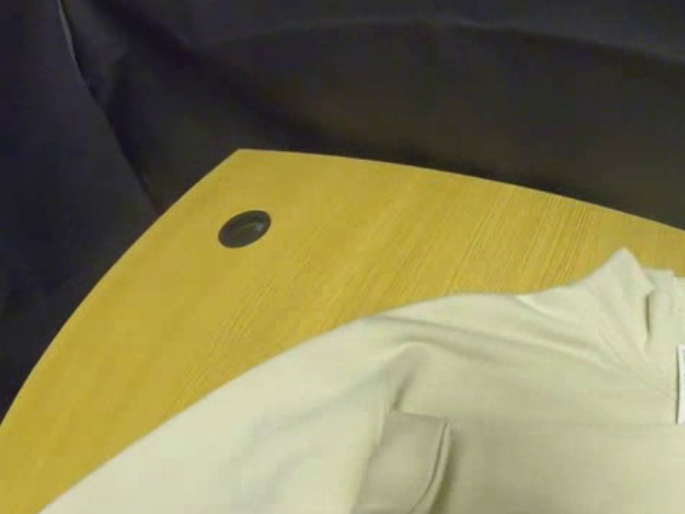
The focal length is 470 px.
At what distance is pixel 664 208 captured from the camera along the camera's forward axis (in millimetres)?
365

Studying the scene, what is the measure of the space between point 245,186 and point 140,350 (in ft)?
0.838

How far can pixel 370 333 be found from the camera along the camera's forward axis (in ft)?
1.069

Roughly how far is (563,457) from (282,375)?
0.203 meters

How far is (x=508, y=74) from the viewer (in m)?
0.376

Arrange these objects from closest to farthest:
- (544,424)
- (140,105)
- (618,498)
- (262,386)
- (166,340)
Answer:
(618,498)
(544,424)
(262,386)
(166,340)
(140,105)

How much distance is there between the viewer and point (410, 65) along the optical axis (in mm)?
425

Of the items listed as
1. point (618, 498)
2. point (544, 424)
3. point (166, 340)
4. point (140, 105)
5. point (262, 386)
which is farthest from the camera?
point (140, 105)

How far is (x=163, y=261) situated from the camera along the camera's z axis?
19.15 inches

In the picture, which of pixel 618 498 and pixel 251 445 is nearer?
pixel 618 498

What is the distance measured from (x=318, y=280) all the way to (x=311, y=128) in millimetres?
260

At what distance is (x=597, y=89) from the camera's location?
335 millimetres

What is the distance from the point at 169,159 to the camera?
74.1 cm

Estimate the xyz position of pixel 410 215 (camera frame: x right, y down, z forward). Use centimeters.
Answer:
(6.4, -4.6, 44.3)

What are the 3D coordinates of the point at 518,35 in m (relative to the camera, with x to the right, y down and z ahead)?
(0.131, -0.230, 0.343)

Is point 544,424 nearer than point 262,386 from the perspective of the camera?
Yes

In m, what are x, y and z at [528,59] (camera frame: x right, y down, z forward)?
(0.145, -0.209, 0.355)

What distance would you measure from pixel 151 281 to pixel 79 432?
0.187 meters

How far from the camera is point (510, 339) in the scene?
0.981 ft

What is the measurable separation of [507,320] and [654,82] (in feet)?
0.862

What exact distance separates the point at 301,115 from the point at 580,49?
331 millimetres

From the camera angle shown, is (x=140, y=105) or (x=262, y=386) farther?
(x=140, y=105)

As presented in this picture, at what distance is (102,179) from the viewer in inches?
26.85
